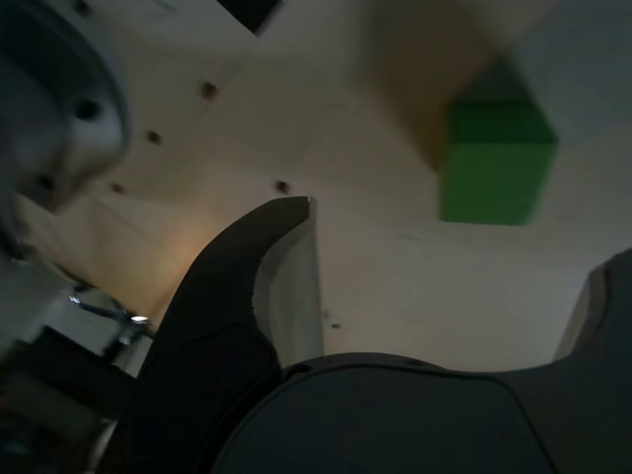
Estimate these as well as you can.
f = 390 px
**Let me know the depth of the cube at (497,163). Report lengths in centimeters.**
15.2 cm

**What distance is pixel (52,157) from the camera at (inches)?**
8.3 in

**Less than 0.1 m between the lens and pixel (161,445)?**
yes

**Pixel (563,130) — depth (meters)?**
0.175 m

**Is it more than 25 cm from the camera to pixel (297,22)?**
no

